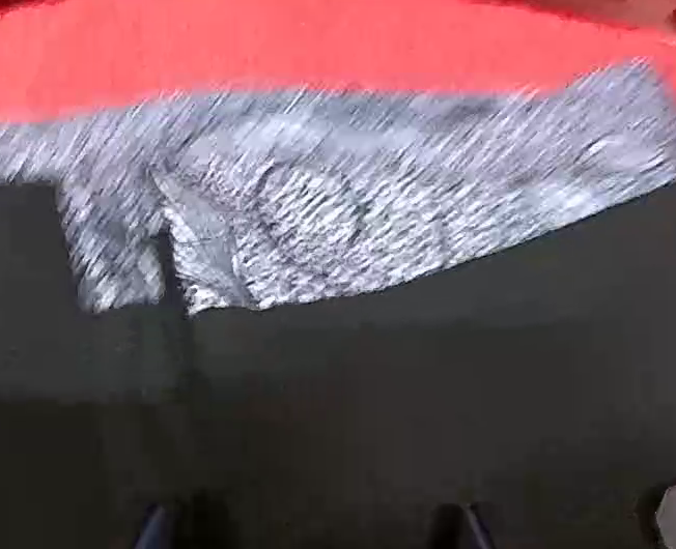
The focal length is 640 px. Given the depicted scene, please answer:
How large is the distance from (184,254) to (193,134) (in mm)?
46

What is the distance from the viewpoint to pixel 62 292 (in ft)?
0.575

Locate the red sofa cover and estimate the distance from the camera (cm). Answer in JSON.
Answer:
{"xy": [205, 57], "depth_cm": 23.8}

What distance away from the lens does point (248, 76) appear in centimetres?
24.0

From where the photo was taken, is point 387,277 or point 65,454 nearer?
point 65,454

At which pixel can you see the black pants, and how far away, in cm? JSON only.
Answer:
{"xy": [122, 471], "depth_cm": 16.3}

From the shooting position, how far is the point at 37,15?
226 millimetres

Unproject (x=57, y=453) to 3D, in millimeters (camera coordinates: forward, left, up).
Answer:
(162, 79, -49)

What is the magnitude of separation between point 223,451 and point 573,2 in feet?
1.040

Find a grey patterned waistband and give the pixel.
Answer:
(309, 202)

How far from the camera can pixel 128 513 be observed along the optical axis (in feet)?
0.513

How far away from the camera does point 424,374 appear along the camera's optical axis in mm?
184

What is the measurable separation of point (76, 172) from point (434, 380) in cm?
12.9

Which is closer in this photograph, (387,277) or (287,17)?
(387,277)

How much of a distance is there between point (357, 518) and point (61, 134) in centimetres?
15.4

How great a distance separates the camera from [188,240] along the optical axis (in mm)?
185

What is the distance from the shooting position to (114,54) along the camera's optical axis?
0.228m

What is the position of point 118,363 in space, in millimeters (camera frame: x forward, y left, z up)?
(174, 62, -24)

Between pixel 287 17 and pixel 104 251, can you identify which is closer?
pixel 104 251

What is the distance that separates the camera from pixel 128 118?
0.205 meters
